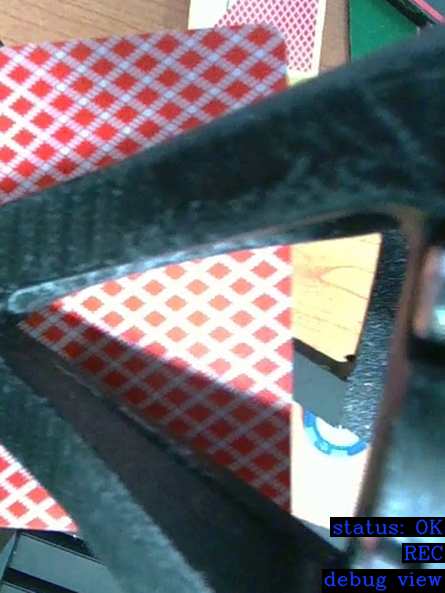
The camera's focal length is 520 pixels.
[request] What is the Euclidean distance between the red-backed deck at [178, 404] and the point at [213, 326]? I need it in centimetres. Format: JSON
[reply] {"result_cm": 1.1}
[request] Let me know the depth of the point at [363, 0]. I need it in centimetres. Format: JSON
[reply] {"result_cm": 26.7}
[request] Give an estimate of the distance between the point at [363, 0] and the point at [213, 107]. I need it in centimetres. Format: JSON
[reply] {"result_cm": 25.5}
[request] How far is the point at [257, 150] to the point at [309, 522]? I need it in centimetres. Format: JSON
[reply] {"result_cm": 28.0}
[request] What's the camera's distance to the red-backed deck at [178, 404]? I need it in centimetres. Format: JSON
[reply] {"result_cm": 6.3}
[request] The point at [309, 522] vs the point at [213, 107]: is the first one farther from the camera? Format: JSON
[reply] {"result": true}
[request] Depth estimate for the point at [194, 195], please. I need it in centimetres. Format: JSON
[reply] {"result_cm": 4.2}
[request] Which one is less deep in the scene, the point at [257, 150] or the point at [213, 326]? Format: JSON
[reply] {"result": "point at [257, 150]"}
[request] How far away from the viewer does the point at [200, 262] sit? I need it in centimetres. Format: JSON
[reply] {"result_cm": 6.2}
